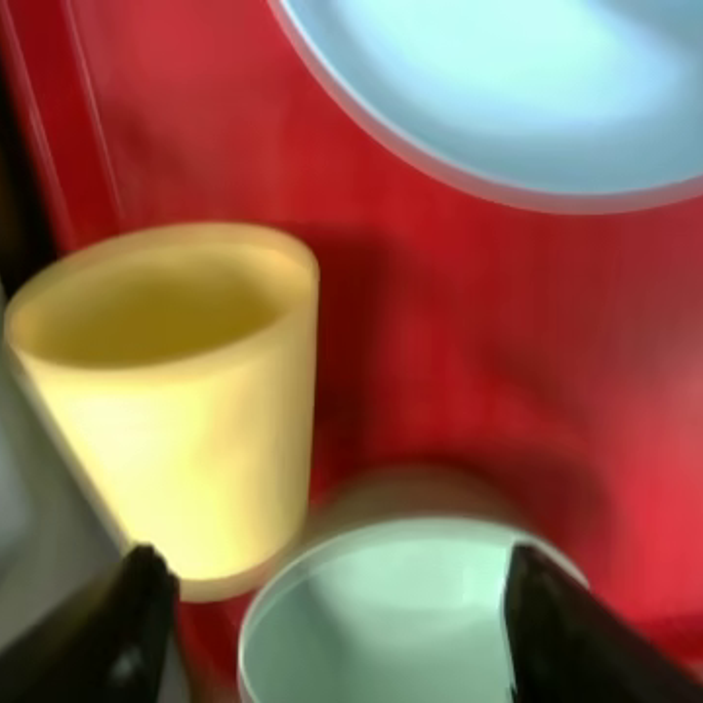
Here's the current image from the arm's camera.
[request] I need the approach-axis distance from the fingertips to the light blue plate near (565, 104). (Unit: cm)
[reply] 11.5 cm
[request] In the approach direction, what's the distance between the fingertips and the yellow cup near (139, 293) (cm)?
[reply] 8.9 cm
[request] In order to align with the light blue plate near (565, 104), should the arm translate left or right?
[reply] right
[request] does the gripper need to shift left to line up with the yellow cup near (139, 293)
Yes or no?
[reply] yes
